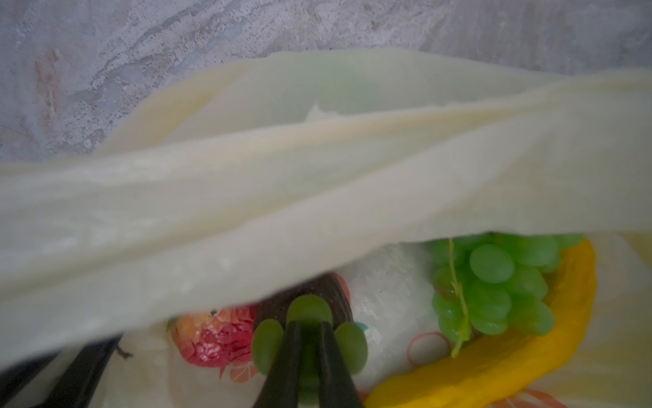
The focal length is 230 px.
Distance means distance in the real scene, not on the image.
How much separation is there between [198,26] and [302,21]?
0.077 m

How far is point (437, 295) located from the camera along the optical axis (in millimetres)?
148

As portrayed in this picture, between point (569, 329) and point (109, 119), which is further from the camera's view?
point (109, 119)

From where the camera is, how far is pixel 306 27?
171mm

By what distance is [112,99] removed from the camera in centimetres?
17.0

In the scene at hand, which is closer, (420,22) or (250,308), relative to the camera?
(250,308)

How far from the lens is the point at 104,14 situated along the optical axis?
0.554ft

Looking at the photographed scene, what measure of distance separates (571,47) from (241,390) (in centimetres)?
33.7

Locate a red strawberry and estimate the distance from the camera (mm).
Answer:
(215,339), 129 mm

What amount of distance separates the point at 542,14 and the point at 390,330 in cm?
24.9

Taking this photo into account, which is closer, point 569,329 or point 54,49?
point 569,329

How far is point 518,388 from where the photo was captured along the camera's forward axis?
0.142 meters

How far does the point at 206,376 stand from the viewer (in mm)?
156

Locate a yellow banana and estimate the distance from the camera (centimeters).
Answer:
[528,353], 14.3 centimeters

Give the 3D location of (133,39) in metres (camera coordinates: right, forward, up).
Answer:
(-0.132, 0.169, 0.114)

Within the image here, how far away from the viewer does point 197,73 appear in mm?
169

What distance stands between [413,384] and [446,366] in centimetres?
2.6

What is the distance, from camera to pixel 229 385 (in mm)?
158

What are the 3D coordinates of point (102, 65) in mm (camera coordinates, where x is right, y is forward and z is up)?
(-156, 170, 97)
